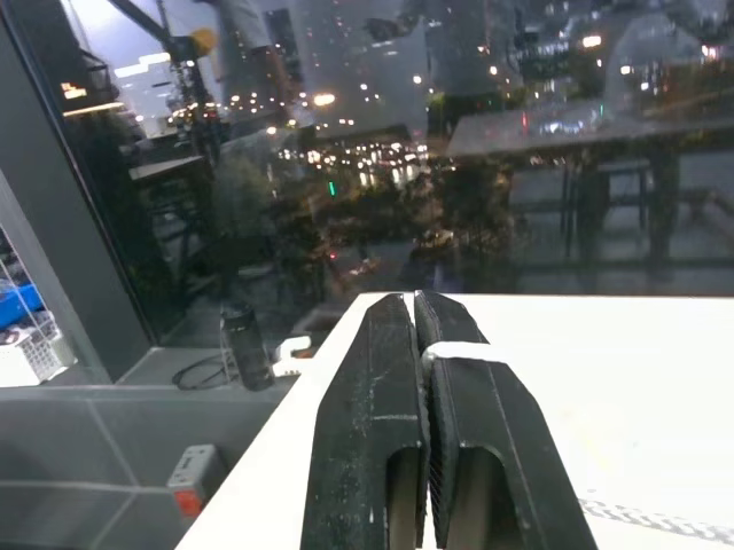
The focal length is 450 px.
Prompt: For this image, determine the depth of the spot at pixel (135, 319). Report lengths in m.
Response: Approximately 1.058 metres.

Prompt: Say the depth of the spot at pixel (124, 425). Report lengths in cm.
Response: Looks like 99.5 centimetres.

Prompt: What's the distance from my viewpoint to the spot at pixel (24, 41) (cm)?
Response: 85.2 centimetres from the camera.

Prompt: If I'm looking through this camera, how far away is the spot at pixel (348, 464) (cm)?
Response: Roughly 5.7 centimetres from the viewpoint.

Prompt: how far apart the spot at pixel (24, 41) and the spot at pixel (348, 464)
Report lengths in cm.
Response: Somewhere around 113.1 centimetres.

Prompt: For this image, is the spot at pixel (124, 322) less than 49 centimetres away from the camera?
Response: No.

